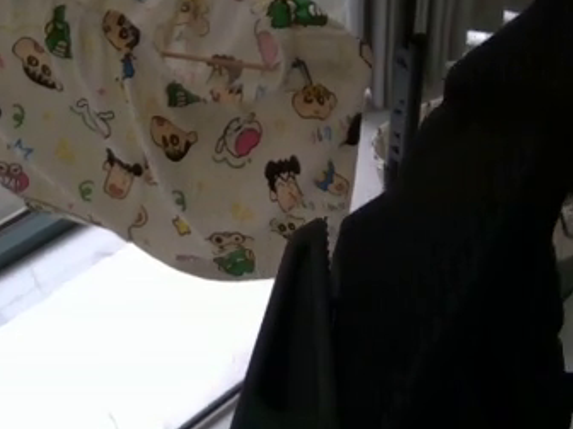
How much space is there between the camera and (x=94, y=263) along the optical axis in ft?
4.779

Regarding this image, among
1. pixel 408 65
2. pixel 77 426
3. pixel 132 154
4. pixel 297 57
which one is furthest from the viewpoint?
pixel 77 426

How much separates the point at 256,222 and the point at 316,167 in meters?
0.088

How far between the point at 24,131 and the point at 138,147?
110 mm

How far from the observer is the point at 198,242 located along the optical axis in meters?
0.595

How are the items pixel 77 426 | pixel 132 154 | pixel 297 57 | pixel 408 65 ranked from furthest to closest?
pixel 77 426
pixel 408 65
pixel 132 154
pixel 297 57

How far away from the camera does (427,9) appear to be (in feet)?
5.014

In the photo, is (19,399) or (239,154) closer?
(239,154)

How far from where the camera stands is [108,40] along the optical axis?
1.496 ft

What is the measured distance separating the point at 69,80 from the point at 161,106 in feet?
0.274

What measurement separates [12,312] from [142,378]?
414 millimetres

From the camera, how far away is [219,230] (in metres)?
0.561

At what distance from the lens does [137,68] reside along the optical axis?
0.470 meters

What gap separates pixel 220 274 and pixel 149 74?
0.940ft

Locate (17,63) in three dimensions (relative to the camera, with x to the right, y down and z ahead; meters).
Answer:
(-0.236, -0.132, 0.497)

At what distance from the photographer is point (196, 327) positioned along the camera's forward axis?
1308 millimetres

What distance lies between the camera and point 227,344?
50.06 inches

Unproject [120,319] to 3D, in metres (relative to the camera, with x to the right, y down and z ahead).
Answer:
(-0.406, 0.257, 1.343)

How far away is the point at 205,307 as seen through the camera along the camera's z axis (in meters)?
1.339

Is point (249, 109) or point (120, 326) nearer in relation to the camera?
point (249, 109)

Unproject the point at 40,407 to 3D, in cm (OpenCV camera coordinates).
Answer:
(-55.5, 43.6, 122.0)

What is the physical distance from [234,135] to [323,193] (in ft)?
0.354

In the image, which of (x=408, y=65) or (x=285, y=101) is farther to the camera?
(x=408, y=65)
